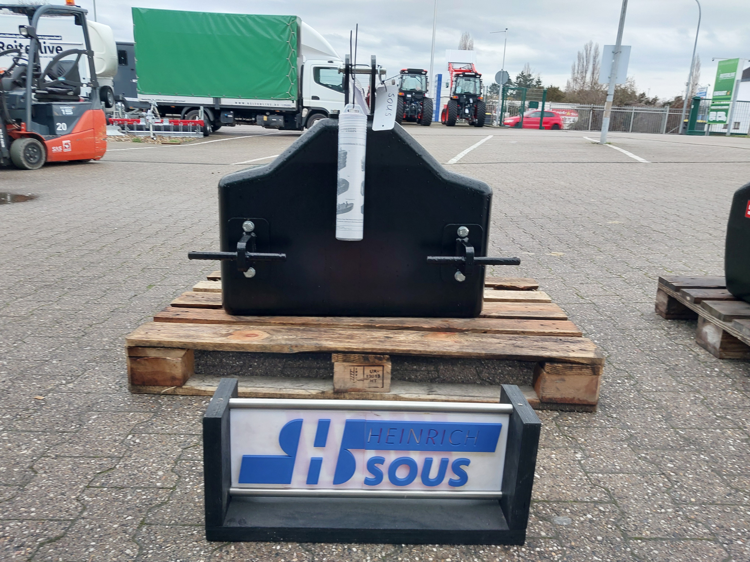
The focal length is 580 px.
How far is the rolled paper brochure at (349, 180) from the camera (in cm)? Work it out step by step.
Endpoints: (353, 104), (349, 241)
Physical size ≈ 36.3 cm
Size in the image = √((353 − 349)² + (241 − 104)²) = 137 px
Distance from the camera = focal length × physical size ÷ size in the image = 580 × 36.3 ÷ 137 = 153.7 cm
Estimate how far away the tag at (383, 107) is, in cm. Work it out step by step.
Endpoints: (387, 85), (383, 130)
Physical size ≈ 12.3 cm
Size in the image = √((387 − 383)² + (130 − 85)²) = 45 px
Distance from the camera = focal length × physical size ÷ size in the image = 580 × 12.3 ÷ 45 = 158.5 cm
